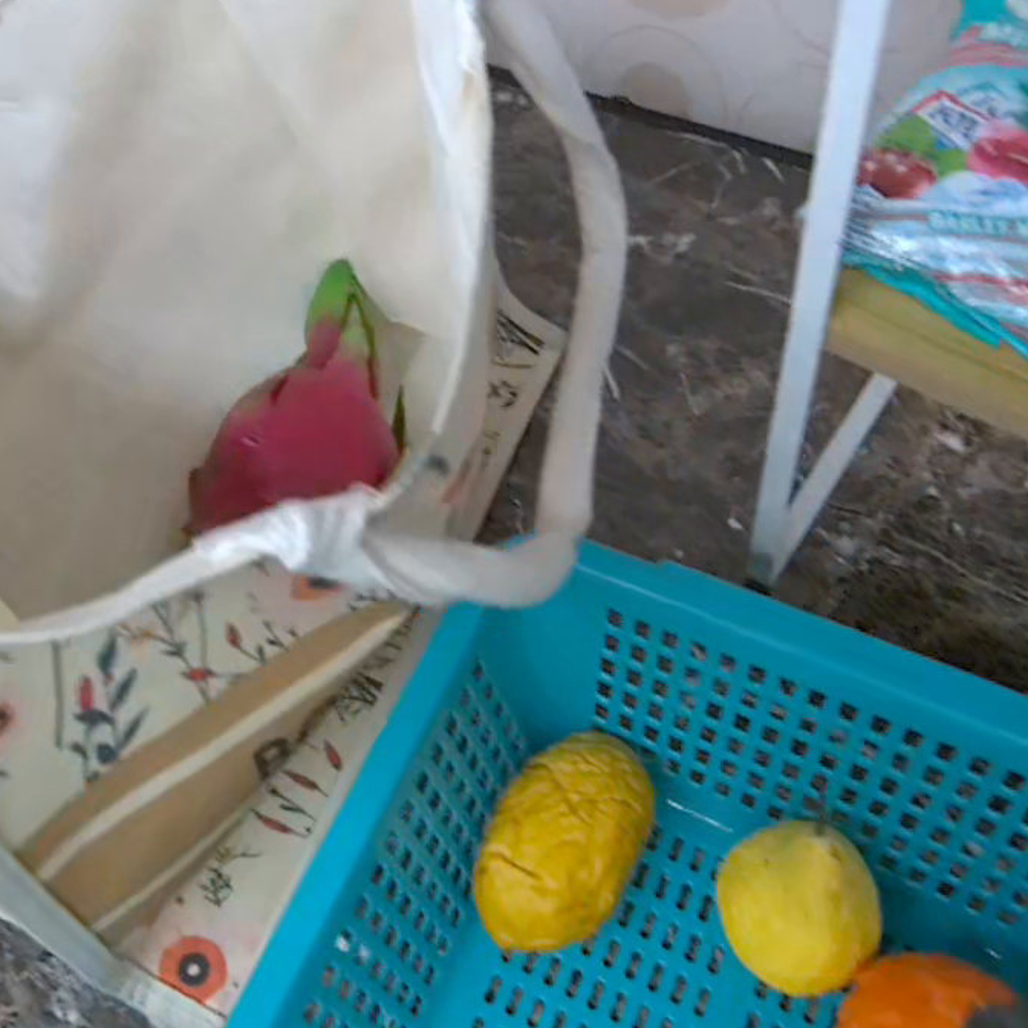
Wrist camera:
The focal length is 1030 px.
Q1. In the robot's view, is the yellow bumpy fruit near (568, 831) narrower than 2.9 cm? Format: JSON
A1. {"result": false}

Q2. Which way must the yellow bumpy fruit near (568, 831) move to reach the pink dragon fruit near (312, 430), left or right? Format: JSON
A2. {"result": "left"}

